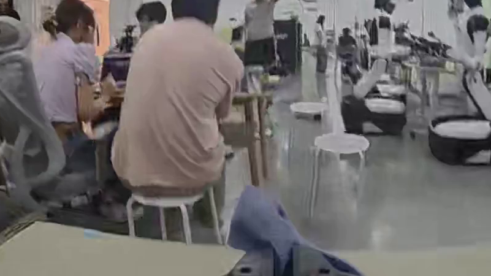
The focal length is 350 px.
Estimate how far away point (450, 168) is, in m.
2.642
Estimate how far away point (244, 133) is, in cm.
163.3
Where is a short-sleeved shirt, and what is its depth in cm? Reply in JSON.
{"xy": [184, 73], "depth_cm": 116.8}
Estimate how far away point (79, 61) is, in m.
1.395
